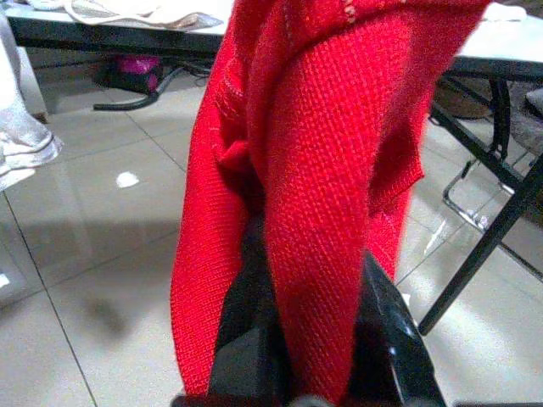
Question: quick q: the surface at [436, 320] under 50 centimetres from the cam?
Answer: No

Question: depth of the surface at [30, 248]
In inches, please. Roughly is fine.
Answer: 36 inches

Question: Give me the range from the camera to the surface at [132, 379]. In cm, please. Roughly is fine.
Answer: 73 centimetres

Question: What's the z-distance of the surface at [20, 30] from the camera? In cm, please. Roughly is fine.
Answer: 30 centimetres

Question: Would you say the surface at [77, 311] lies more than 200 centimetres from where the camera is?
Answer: No

